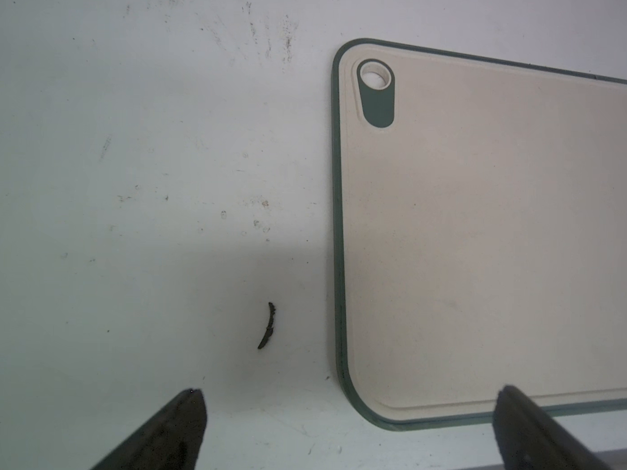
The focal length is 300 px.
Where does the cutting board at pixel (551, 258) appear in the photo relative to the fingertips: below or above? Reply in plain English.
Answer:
The cutting board at pixel (551, 258) appears above the fingertips in the photo.
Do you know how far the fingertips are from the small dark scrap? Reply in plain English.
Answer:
Around 10 cm, I'd say.
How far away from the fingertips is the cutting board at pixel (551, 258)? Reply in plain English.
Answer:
Distance is 21 cm.
